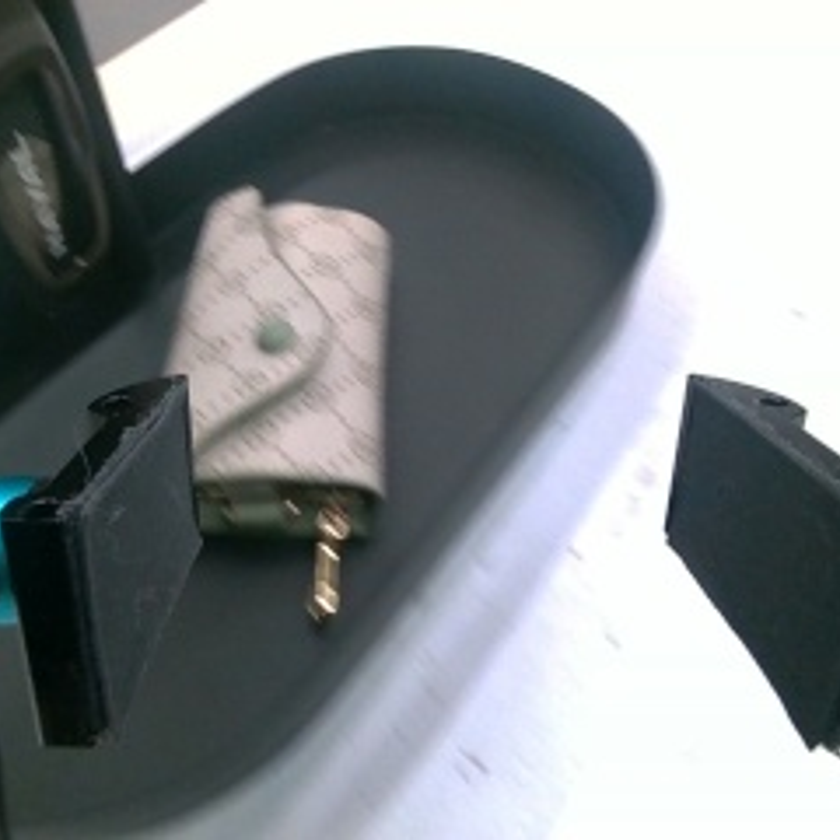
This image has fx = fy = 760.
1. Is the key pouch at <278, 344> small enough across to fit a 8 cm opening? Answer yes or no.
Yes
2. For this image, determine the depth of the key pouch at <278, 344>.
~19.7 cm
